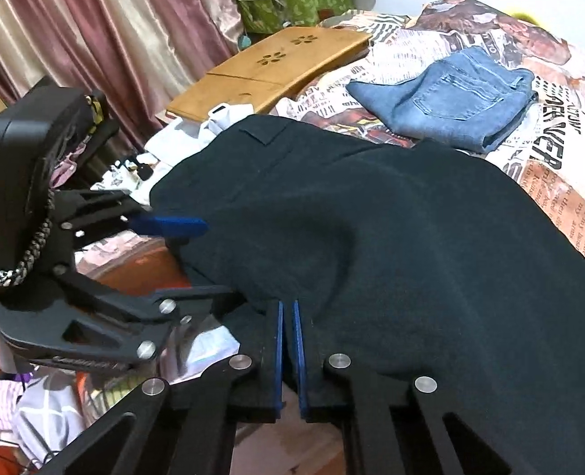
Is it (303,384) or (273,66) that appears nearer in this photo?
(303,384)

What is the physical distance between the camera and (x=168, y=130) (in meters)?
0.738

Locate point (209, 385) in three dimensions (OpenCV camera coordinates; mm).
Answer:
(-22, 40, 65)

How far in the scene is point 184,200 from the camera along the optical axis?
278 millimetres

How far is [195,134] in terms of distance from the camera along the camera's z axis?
65.2cm

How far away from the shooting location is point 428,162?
0.215 m

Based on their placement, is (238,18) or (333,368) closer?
(333,368)

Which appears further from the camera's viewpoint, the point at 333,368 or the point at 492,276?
the point at 492,276

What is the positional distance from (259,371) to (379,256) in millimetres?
95

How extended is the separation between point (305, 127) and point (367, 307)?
0.783ft

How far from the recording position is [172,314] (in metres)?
0.120

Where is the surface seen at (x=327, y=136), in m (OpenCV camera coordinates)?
(0.039, -0.112, 0.290)

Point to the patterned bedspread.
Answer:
(583, 159)

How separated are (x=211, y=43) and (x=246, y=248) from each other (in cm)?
164.3

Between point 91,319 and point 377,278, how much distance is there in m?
0.138

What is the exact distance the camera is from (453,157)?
0.690ft

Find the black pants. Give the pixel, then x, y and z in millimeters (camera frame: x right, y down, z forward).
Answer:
(404, 230), at (67, -4, 156)

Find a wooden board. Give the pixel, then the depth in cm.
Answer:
(274, 65), 58.3 cm

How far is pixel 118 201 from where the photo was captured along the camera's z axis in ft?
0.554

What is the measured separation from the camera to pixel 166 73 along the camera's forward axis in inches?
47.94
